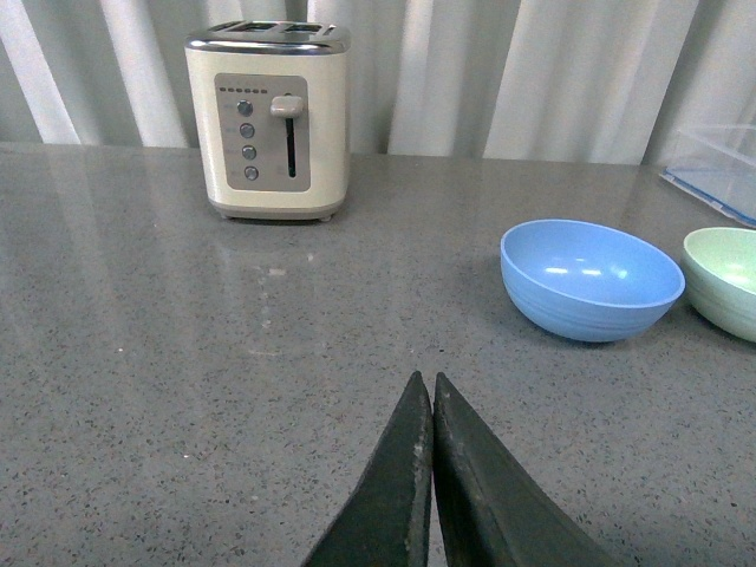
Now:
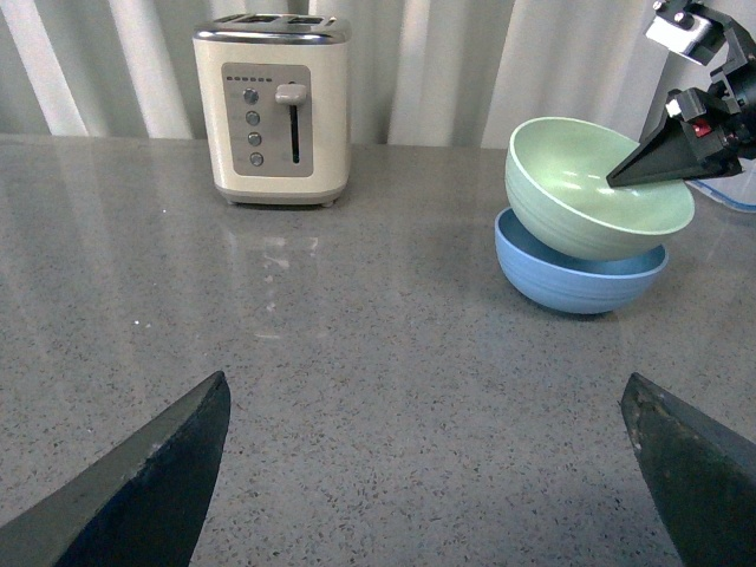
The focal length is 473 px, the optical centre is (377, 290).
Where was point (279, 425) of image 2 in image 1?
[269, 470]
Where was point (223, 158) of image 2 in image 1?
[217, 172]
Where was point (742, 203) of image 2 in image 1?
[753, 219]
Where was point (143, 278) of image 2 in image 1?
[130, 299]
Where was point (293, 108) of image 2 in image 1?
[289, 120]
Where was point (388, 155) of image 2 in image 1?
[388, 165]
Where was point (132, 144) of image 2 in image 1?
[125, 153]
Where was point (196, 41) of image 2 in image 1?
[188, 51]
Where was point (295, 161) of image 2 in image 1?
[292, 175]
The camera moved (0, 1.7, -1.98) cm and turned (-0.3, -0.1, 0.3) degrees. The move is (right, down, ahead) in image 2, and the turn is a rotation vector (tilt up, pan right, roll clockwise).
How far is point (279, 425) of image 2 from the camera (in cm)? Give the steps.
In image 1: (269, 470)
Lens distortion: small
With the camera's turn undone = (269, 470) rotated by (0.3, 0.1, -0.3) degrees = (271, 468)
Parallax in y = 468 - 425 = 43 px
Pixels from centre = 468 - 290 = 178 px
Depth = (focal length * move down - pixels from centre * move ahead) / parallax = (473 * 1.7 - 178 * (-1.98)) / 43 = (804.1 - (-352.44)) / 43 = 1156.54 / 43 = 26.9 cm
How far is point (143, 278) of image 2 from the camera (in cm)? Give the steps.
In image 1: (130, 299)
Lens distortion: small
With the camera's turn undone = (130, 299) rotated by (0.3, 0.1, -0.3) degrees = (131, 298)
Parallax in y = 298 - 278 = 20 px
Pixels from centre = 298 - 290 = 8 px
Depth = (focal length * move down - pixels from centre * move ahead) / parallax = (473 * 1.7 - 8 * (-1.98)) / 20 = (804.1 - (-15.84)) / 20 = 819.94 / 20 = 41.0 cm
